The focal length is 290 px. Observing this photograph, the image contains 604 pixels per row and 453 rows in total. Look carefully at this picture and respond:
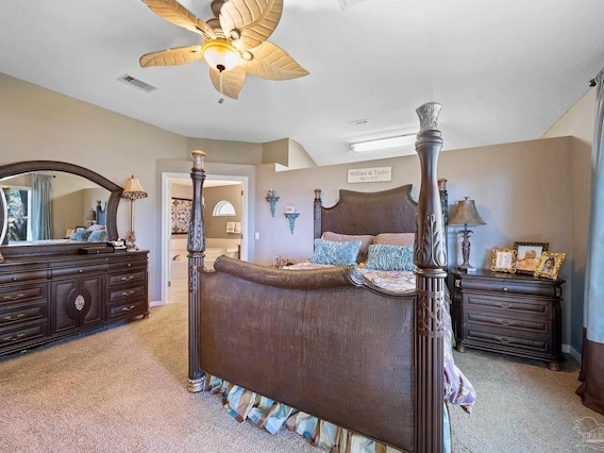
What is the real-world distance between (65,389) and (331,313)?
224cm

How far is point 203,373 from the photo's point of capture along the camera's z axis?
87.3 inches

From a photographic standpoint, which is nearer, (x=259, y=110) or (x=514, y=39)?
(x=514, y=39)

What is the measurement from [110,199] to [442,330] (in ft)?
14.2

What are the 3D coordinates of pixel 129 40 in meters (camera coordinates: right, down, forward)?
(-1.51, -1.61, 2.46)

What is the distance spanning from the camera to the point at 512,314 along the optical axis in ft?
9.09

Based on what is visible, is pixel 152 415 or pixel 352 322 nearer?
pixel 352 322

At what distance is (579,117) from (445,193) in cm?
146

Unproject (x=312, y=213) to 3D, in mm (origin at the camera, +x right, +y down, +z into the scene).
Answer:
(147, -207, 4465)

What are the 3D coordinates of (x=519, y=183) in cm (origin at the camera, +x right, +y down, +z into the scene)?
(233, -46, 318)

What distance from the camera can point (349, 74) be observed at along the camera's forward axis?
9.70 ft

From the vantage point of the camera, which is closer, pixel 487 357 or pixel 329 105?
pixel 487 357

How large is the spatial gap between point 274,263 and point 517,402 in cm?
329

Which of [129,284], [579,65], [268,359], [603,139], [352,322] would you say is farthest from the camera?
[129,284]

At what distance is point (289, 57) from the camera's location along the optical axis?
2.15 m

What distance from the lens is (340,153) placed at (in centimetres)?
560

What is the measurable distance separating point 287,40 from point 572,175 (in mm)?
3013

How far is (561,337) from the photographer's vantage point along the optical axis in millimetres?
2833

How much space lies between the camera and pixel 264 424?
5.84ft

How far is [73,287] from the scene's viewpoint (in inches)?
121

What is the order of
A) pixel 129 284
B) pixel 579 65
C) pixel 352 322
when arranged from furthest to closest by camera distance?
pixel 129 284 > pixel 579 65 > pixel 352 322

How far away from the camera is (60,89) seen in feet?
11.0

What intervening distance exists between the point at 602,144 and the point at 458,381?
1975 millimetres
